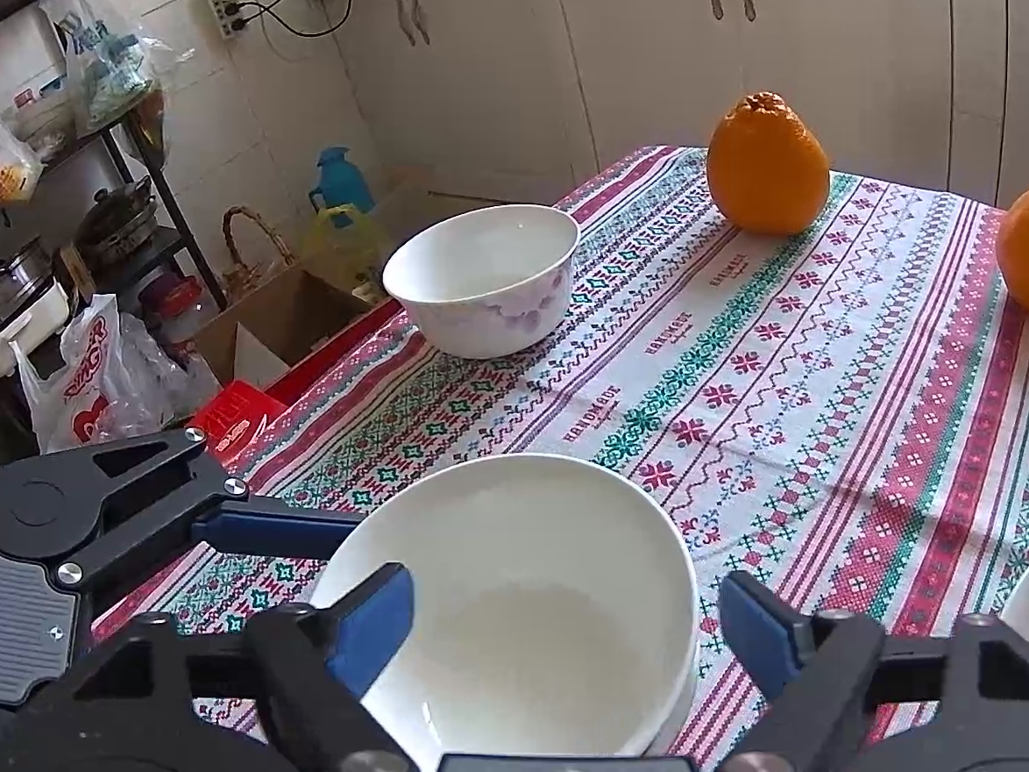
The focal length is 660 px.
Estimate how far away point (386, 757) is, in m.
0.058
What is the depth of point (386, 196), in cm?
175.4
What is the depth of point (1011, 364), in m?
0.283
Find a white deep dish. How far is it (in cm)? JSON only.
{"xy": [447, 271], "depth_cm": 38.9}
